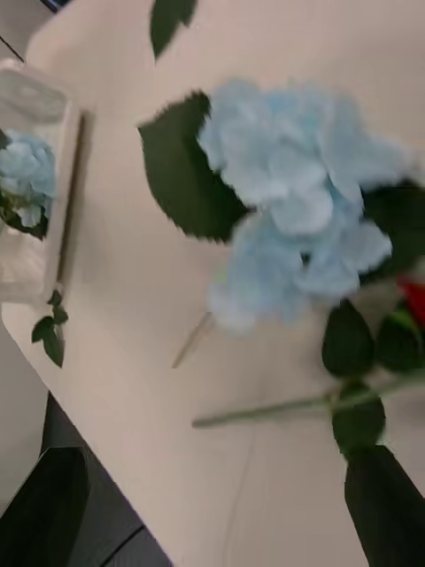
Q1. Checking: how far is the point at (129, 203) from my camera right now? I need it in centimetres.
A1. The range from the camera to the point at (129, 203) is 46.7 cm.

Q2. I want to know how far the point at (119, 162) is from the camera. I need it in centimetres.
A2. In this image, the depth of the point at (119, 162) is roughly 48.9 cm.

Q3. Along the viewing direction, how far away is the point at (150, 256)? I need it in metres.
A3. The camera is separated from the point at (150, 256) by 0.426 m.

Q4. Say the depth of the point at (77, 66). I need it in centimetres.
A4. The point at (77, 66) has a depth from the camera of 61.5 cm.

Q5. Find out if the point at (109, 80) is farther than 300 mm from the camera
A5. yes

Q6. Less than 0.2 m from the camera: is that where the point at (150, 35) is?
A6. no

